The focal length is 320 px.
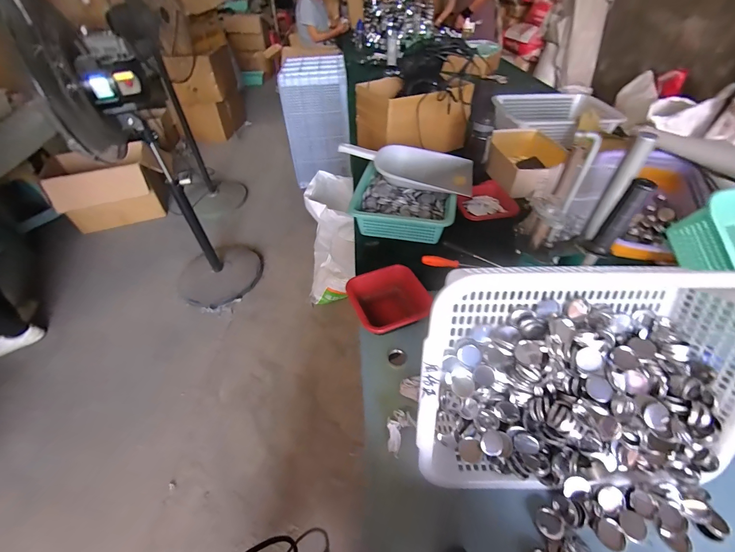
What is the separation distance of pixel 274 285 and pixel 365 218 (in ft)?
3.159

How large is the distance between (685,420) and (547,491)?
216mm

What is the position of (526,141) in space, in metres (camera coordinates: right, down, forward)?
(0.571, -0.483, 1.157)

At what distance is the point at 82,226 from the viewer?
6.181 feet

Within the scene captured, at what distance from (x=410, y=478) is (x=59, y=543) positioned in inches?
50.72

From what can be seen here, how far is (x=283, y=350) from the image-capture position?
1396 mm

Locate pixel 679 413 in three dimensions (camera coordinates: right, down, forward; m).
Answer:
(0.441, 0.194, 0.456)

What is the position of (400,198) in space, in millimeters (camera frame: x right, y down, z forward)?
(93, -217, 901)

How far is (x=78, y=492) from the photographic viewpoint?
44.07 inches

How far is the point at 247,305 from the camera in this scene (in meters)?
1.596

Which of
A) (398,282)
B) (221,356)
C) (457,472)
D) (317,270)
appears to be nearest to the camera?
(457,472)

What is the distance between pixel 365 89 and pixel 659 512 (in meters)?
1.329

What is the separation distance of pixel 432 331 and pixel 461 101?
1.067 metres

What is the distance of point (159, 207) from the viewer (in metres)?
2.132

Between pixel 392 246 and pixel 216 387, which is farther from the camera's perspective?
pixel 216 387

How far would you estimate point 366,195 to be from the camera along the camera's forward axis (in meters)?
0.912

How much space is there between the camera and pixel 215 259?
162.7 centimetres

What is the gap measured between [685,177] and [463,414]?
89.7 centimetres

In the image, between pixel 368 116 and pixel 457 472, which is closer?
pixel 457 472

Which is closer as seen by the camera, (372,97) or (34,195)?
(372,97)

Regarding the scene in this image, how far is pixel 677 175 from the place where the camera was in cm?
85.9

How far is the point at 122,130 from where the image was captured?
1.198 m

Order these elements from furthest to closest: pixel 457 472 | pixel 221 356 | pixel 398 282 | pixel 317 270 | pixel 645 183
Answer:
pixel 317 270 → pixel 221 356 → pixel 398 282 → pixel 457 472 → pixel 645 183
